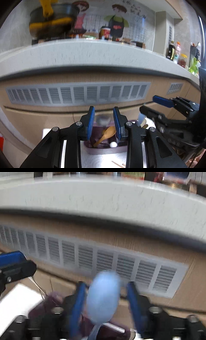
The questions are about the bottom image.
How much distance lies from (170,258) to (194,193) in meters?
0.28

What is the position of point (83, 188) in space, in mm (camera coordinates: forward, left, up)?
(163, 28, 92)

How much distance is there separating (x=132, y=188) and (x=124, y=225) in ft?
0.21

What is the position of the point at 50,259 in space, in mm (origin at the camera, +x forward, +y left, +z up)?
(288, 123, -9)

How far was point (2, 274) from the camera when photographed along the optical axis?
0.09 metres

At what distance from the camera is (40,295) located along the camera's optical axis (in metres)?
0.39

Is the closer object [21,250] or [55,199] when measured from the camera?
[55,199]

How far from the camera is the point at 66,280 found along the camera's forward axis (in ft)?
1.06

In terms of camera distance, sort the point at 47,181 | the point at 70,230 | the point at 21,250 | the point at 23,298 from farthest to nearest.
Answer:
1. the point at 23,298
2. the point at 21,250
3. the point at 70,230
4. the point at 47,181

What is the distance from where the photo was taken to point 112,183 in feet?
0.48

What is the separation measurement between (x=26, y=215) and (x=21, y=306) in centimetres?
27.2

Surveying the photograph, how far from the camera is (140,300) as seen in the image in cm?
9.7

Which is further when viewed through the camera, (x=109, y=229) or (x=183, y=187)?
(x=183, y=187)

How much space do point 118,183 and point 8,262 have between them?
172 mm

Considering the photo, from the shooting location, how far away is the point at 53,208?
0.19 metres

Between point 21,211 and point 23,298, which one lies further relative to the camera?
point 23,298

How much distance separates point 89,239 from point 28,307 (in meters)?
0.29

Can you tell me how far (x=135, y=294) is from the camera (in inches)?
4.16

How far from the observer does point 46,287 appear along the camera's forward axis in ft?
1.16

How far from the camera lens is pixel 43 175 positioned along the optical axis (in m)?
0.43

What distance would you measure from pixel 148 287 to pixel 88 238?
0.476 feet

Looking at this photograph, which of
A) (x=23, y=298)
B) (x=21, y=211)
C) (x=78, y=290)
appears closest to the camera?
(x=78, y=290)

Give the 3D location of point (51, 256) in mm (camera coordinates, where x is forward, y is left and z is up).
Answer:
(282, 116, -3)
